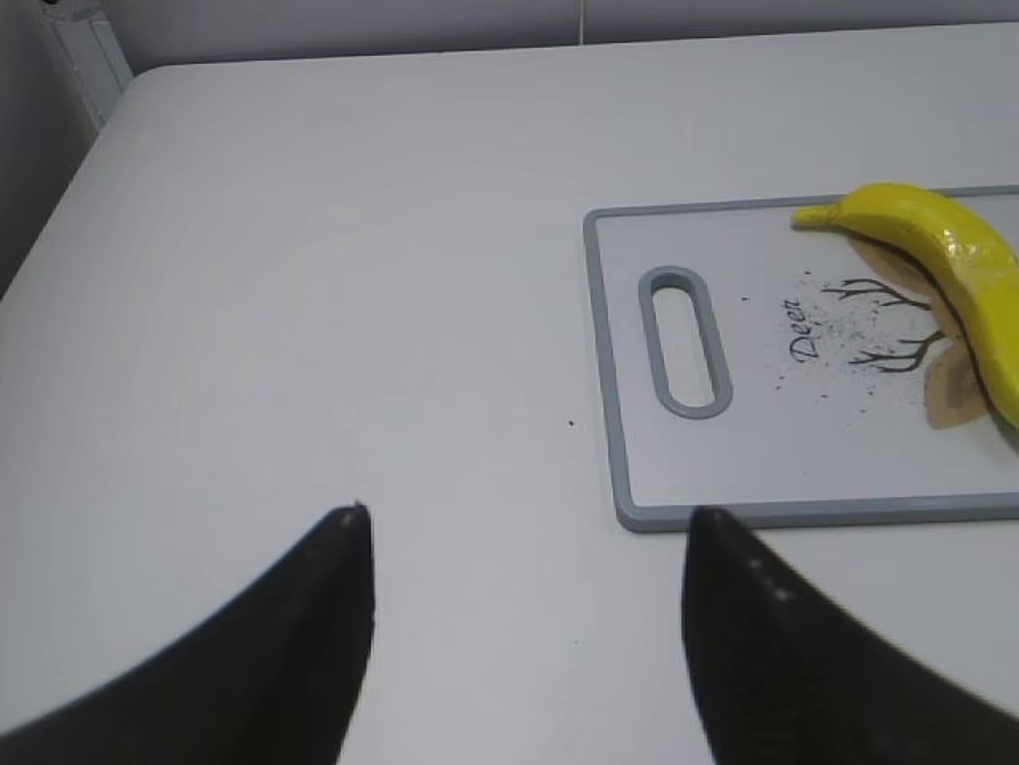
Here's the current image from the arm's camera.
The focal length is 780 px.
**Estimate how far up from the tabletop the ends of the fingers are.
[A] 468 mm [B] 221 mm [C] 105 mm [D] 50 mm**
B

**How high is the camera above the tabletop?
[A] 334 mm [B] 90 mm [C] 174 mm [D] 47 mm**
A

